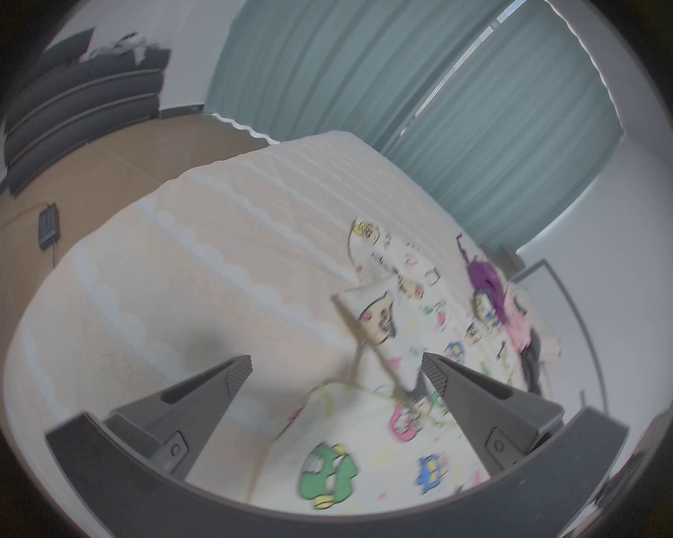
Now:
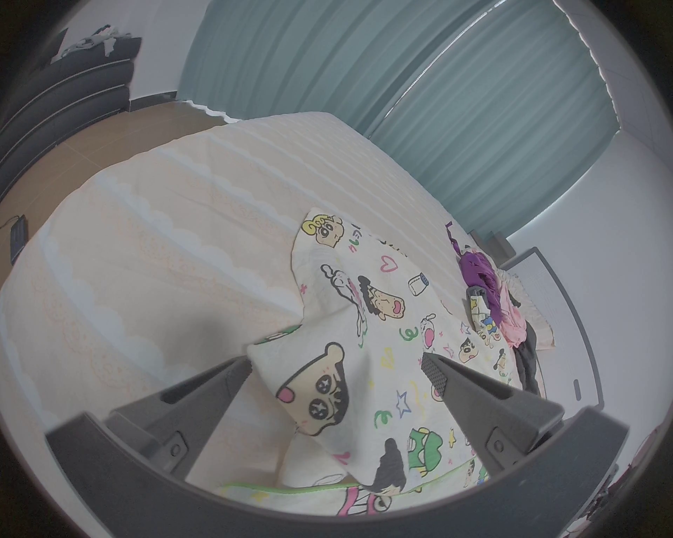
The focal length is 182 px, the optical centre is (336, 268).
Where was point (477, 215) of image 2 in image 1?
[487, 229]
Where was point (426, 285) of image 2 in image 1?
[439, 277]
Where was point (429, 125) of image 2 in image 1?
[441, 143]
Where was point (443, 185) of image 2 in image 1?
[454, 199]
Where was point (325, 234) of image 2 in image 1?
[368, 235]
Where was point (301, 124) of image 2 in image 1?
[332, 145]
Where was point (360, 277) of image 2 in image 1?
[392, 267]
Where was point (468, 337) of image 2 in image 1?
[473, 323]
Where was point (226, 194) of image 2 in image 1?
[299, 202]
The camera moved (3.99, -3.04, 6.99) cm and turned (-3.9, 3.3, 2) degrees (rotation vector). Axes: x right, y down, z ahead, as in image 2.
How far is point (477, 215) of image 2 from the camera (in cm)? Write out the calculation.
In image 1: (487, 229)
Lens distortion: too large to triangulate
Depth ≈ 138.9 cm
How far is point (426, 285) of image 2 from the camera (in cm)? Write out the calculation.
In image 1: (439, 277)
Lens distortion: too large to triangulate
Depth ≈ 21.4 cm
